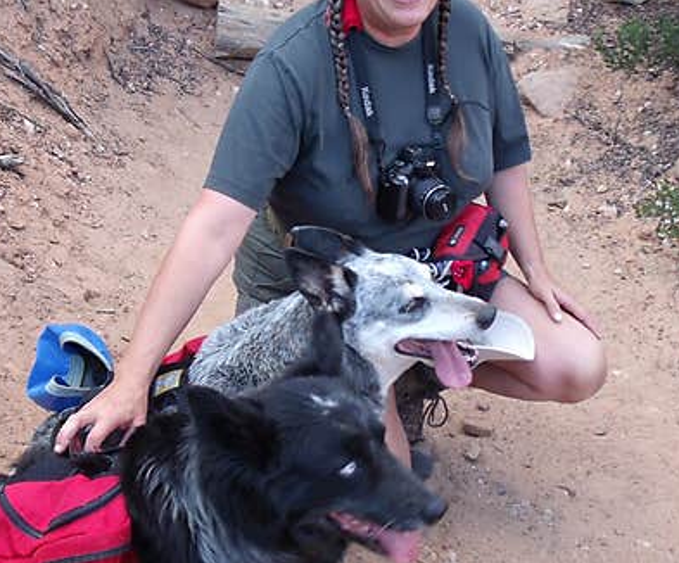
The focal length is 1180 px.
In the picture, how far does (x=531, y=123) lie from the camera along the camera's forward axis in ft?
20.3

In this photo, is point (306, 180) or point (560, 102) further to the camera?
point (560, 102)

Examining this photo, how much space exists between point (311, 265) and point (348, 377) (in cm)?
47

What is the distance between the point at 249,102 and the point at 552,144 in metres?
2.97

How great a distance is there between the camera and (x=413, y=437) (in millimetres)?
4310

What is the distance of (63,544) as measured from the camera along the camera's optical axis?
284cm

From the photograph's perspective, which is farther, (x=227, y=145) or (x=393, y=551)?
(x=227, y=145)

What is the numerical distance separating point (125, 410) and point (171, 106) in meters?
3.58

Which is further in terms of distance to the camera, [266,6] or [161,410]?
[266,6]

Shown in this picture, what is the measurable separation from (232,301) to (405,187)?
1702 millimetres

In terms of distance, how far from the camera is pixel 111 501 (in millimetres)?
2934

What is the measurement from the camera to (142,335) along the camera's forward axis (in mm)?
3125

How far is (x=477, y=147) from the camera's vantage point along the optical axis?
3765mm

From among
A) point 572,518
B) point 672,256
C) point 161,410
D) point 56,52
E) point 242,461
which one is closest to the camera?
point 242,461

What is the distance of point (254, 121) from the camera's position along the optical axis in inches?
135

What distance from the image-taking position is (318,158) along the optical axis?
11.7 ft

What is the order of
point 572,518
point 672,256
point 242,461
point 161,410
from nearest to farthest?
1. point 242,461
2. point 161,410
3. point 572,518
4. point 672,256

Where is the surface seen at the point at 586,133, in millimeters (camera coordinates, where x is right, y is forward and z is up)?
(1274, 6075, 760)

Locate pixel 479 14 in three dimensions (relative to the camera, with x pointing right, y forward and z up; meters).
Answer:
(0.46, 3.87, 0.87)

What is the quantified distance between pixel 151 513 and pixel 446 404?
194cm

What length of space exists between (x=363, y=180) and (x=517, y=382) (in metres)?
0.91

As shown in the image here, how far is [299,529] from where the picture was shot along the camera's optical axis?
2.69 m

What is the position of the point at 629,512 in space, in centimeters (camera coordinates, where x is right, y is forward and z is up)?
(103, 414, -82)
